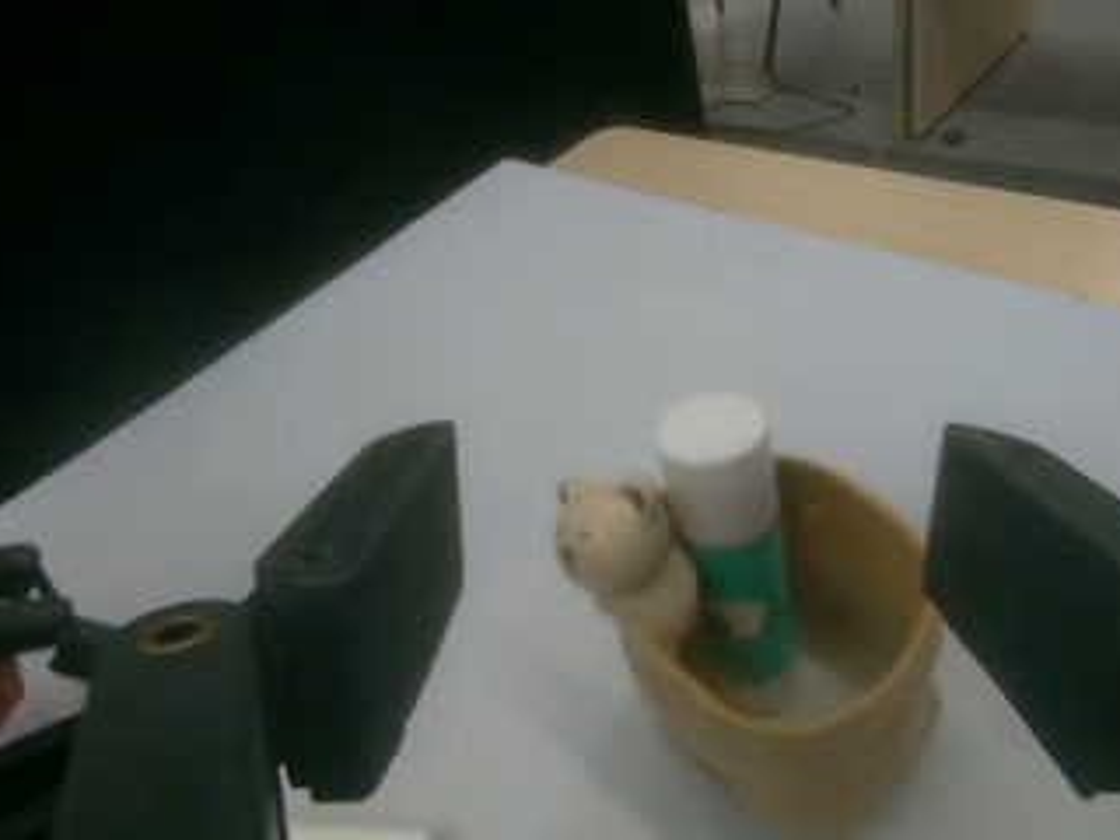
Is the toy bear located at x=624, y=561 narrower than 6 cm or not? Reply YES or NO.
YES

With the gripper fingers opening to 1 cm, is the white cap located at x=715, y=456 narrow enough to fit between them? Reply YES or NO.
NO

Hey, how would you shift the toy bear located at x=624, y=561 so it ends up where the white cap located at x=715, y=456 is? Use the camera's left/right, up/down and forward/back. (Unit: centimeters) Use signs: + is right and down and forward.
1.9, -2.3, -0.3

